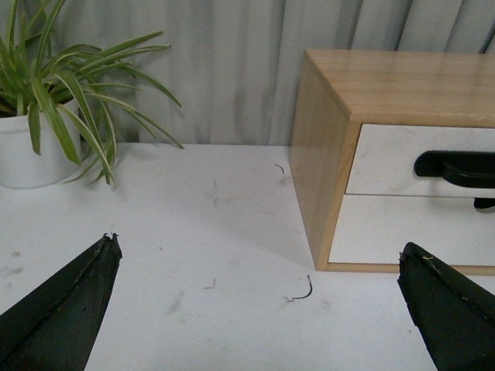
the handle near (473, 169) left or right of hand	right
the handle near (473, 169) forward separation from the gripper tips along the gripper's pointing direction (centimetres)	19.8
